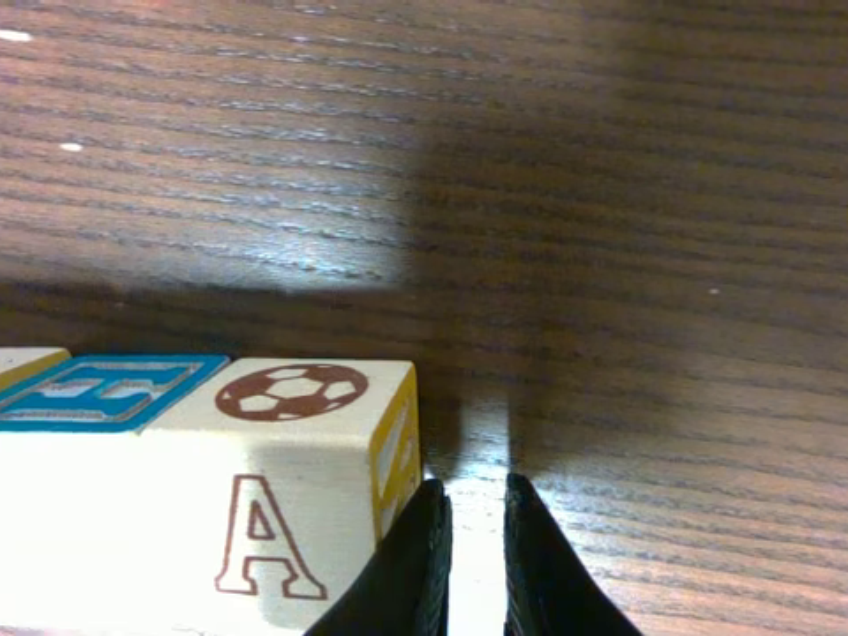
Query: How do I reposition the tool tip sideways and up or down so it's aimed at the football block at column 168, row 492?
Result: Left 1.5 inches, then up 0.8 inches.
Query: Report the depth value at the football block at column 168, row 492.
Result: Around 2.9 inches.
